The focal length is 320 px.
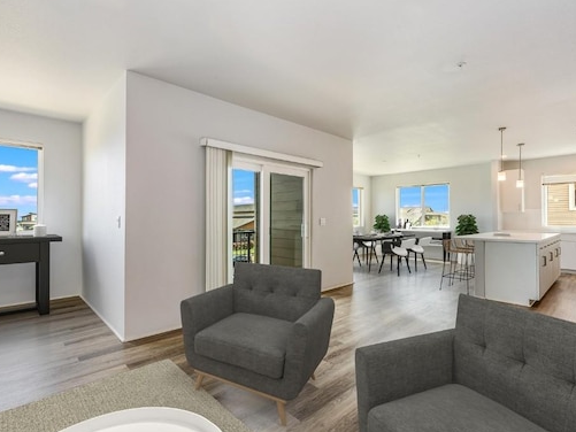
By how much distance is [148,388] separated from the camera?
2.26 metres

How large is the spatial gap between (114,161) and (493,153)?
7.31 m

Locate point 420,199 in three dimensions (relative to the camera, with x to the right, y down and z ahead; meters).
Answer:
(3.99, -0.50, 9.44)

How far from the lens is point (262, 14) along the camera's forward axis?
89.4 inches

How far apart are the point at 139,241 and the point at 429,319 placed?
3477mm

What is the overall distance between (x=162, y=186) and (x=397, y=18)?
2649 millimetres

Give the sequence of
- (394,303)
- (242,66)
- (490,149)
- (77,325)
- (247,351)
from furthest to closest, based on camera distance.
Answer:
(490,149), (394,303), (77,325), (242,66), (247,351)

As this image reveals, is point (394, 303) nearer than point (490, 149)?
Yes

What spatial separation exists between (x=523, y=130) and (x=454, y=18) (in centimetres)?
389

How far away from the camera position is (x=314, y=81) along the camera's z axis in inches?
132

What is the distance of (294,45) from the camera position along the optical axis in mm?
2658

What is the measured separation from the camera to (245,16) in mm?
2301

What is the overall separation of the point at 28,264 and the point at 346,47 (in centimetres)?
494

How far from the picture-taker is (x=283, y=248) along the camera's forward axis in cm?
477

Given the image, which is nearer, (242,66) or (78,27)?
(78,27)

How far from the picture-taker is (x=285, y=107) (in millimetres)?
4147

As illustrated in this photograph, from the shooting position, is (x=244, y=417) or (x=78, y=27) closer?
(x=244, y=417)

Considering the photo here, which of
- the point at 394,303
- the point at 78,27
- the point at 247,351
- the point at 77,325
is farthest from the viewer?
the point at 394,303

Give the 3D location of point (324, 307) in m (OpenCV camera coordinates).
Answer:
(0.26, 0.65, 2.20)

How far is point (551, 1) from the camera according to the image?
208 centimetres

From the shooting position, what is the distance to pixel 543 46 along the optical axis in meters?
2.63

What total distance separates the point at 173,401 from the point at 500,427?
1.88 metres

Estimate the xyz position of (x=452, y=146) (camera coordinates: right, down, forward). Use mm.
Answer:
(3287, -1384, 6266)
